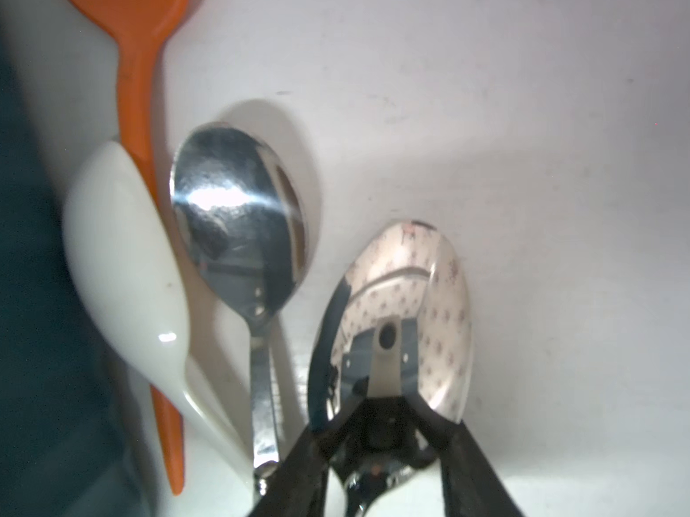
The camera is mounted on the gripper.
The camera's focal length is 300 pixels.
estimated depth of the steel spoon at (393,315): 2.9 inches
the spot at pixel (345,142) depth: 3.2 inches
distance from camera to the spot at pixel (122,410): 4.1 inches
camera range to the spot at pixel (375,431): 2.8 inches
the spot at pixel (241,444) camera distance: 3.6 inches
